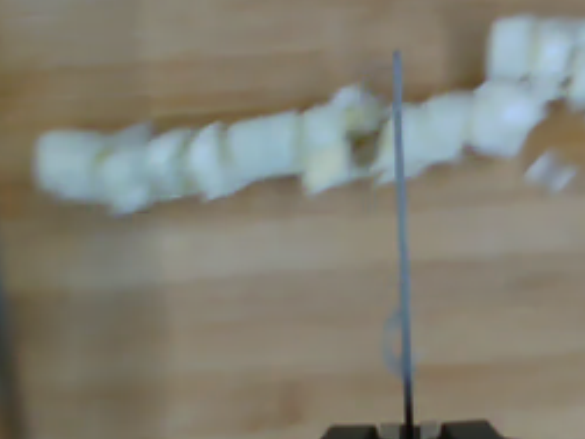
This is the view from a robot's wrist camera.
[INFO] the spot at pixel [82, 256] distance to camera: 39.3 centimeters
[INFO] camera depth of the spot at pixel [35, 128]: 38.4 centimeters
[INFO] the spot at pixel [419, 52] camera range: 36.9 centimeters
[INFO] camera depth of the spot at pixel [3, 277]: 39.9 centimeters
[INFO] range to the spot at pixel [212, 24]: 37.2 centimeters
[INFO] the spot at pixel [35, 128]–the spot at pixel [212, 24] distance: 7.3 centimeters
[INFO] viewer distance to the spot at pixel [477, 354]: 39.3 centimeters
[INFO] sensor-to-spot at pixel [80, 121] distance: 38.3 centimeters
